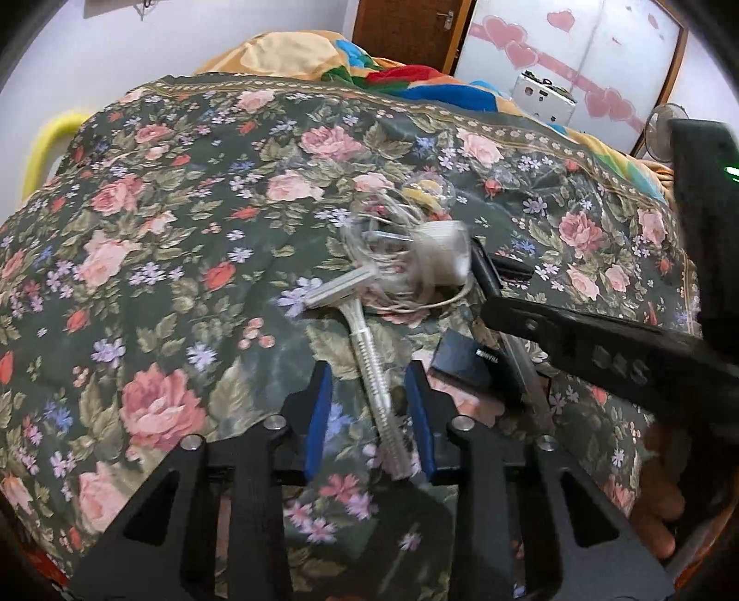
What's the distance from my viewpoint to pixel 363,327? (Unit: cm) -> About 13.9 centimeters from the camera.
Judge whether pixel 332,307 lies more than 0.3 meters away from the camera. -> No.
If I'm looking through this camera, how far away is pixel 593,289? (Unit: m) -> It's about 0.194 meters away.
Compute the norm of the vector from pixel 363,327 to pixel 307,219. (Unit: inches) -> Looks like 3.6 inches.
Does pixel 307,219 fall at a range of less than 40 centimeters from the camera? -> Yes.
